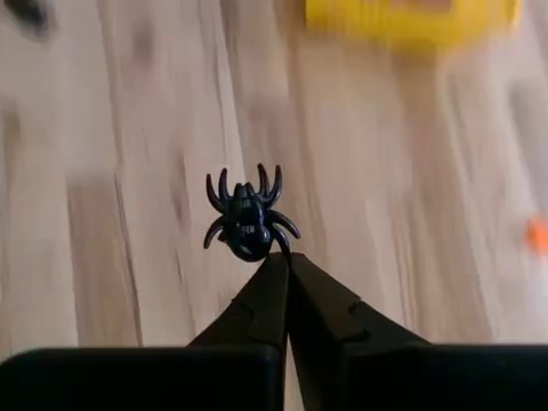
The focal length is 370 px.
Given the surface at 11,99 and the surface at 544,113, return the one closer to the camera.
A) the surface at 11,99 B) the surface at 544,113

A

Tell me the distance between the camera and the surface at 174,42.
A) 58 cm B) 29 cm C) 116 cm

B

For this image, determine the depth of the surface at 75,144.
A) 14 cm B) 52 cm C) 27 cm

C

